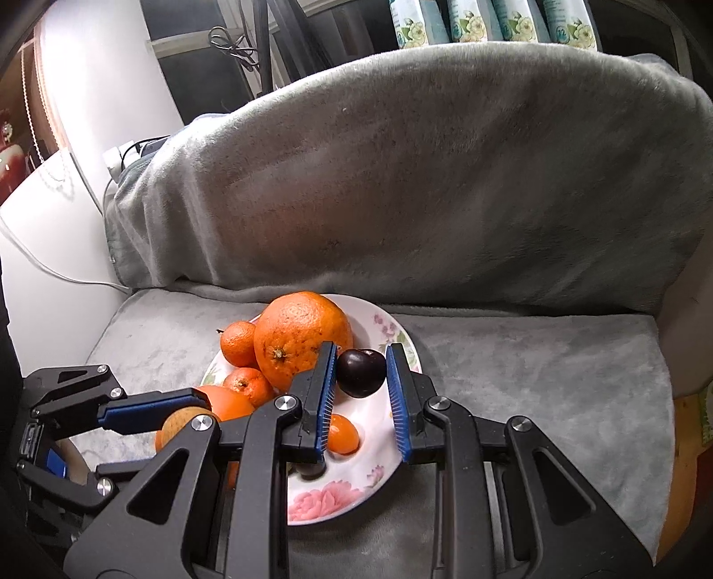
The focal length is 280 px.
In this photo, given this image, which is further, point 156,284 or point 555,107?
point 156,284

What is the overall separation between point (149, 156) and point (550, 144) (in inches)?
16.65

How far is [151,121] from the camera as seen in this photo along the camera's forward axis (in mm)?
444

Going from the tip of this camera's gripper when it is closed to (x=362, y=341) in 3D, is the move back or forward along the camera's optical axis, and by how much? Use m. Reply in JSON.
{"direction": "forward", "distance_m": 0.071}

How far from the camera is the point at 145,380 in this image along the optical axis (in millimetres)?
259

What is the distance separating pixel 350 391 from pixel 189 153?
0.232 meters

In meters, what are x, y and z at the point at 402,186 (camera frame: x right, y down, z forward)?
(0.028, -0.059, 0.162)

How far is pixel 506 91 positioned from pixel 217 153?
8.09 inches

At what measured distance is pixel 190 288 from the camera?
0.372m

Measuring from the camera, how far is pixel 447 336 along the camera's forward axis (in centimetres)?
19.9

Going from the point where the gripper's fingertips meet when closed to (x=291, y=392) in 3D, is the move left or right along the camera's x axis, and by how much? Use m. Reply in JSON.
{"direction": "left", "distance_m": 0.024}

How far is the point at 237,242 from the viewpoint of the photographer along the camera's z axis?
245 mm

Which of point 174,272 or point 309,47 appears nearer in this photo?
point 174,272

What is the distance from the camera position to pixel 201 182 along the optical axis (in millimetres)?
198

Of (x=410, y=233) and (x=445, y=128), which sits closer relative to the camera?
(x=445, y=128)

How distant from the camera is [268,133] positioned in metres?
0.163

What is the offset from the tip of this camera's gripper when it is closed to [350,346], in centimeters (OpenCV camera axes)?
(-0.6, 0.7, 5.2)

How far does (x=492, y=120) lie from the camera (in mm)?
113

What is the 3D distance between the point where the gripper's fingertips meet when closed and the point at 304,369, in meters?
0.051

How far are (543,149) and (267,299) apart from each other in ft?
0.965

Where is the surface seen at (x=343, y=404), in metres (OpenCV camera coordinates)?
(-0.010, 0.087, 0.181)

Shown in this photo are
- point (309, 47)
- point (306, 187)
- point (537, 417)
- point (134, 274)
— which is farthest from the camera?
point (309, 47)

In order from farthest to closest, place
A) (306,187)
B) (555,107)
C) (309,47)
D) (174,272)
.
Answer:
(309,47) > (174,272) > (306,187) > (555,107)

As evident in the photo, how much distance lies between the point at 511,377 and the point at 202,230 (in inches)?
12.49

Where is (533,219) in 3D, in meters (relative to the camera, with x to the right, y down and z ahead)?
(0.108, -0.038, 0.141)

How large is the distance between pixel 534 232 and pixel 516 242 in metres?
0.014

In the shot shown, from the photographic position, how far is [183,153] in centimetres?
19.8
